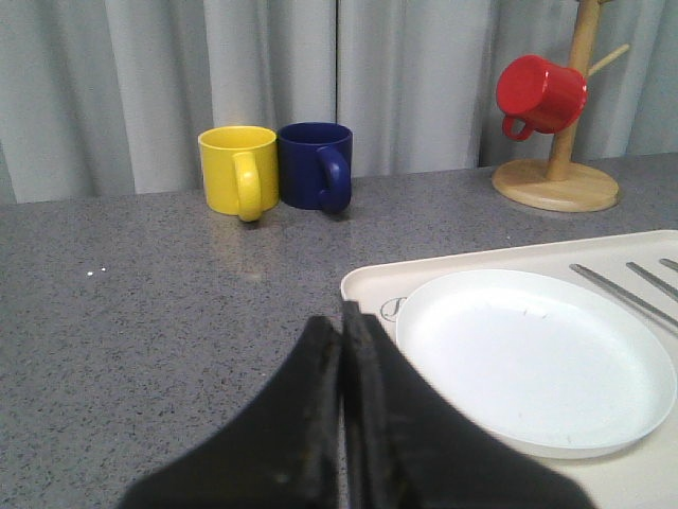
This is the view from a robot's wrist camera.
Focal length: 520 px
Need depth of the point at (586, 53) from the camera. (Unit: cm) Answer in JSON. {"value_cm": 57.4}
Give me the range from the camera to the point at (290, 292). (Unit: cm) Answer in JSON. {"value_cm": 45.9}
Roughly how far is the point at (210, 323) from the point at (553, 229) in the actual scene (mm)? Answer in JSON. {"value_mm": 371}
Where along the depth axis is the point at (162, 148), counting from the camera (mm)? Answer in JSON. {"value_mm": 633}
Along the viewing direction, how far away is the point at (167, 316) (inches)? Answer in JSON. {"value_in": 16.8}
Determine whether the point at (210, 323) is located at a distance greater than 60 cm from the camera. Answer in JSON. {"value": false}
